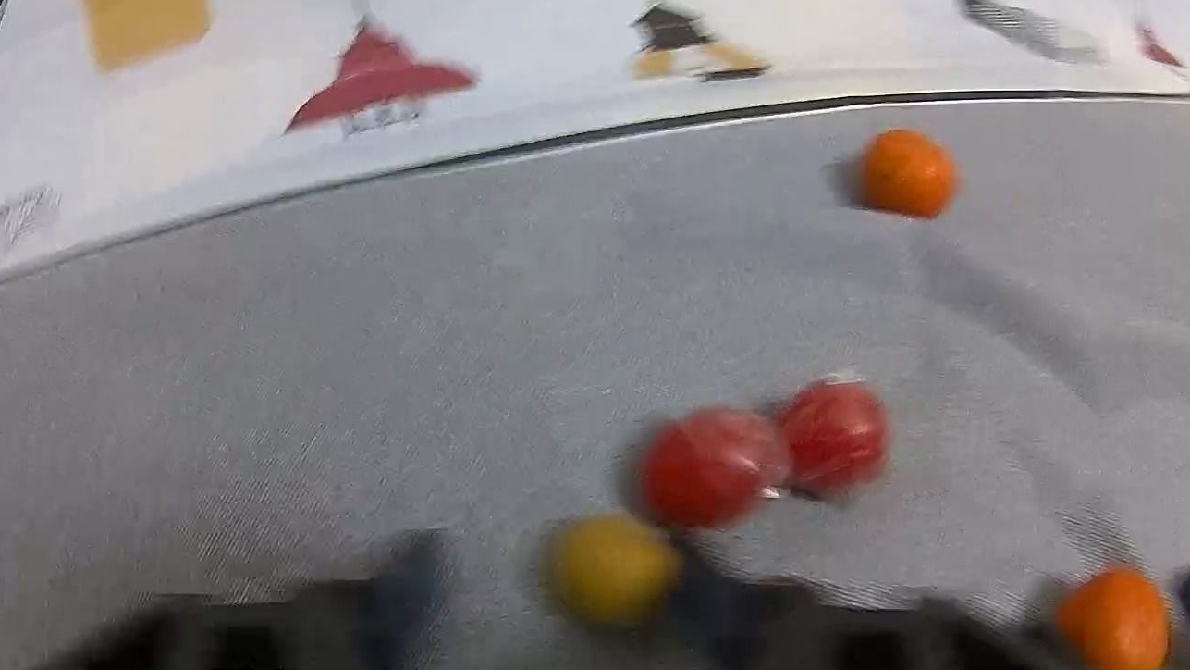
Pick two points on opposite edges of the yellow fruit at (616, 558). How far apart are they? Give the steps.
Real size ≈ 2.5 cm
Endpoints: (616, 514), (616, 624)
Size in pixels = 624 - 514 = 110 px
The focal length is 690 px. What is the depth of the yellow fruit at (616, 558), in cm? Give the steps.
Depth = focal length × real size / size in pixels = 690 × 2.5 / 110 = 15.7 cm
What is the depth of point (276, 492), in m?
0.169
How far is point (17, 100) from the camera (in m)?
0.229
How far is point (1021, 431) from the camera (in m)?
0.177
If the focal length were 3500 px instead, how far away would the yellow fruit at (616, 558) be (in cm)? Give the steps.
Depth = focal length × real size / size in pixels = 3500 × 2.5 / 110 = 79.5 cm
